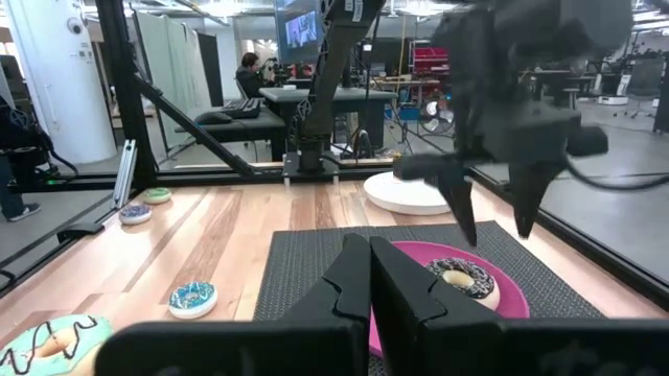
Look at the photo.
Query: Is the list [the tiny blue donut seen at (193,298), the tiny cream donut seen at (463,275)] already sorted by image x from smallest to largest, with x growing rightward?
Result: yes
Query: Copying the photo's arrangement of the tiny blue donut seen at (193,298) and the tiny cream donut seen at (463,275) onto a shelf, which side would the tiny cream donut seen at (463,275) occupy, left or right?
Result: right
